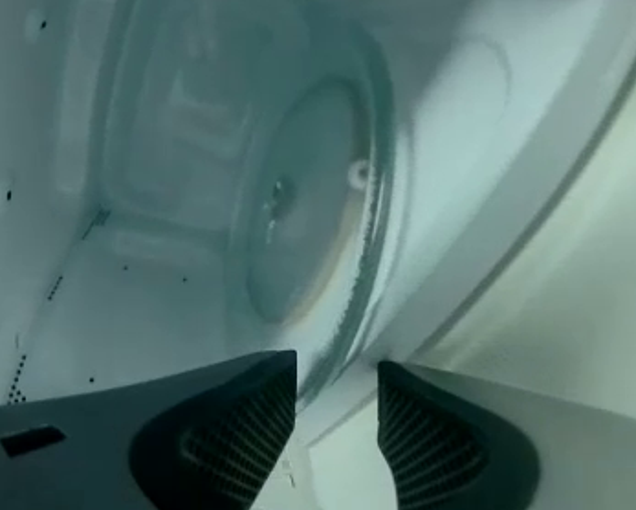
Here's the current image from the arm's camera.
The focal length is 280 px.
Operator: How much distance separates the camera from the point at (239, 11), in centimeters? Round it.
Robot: approximately 18cm
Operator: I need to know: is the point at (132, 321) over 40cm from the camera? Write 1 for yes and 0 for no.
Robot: 0
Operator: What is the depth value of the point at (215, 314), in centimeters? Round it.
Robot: approximately 29cm
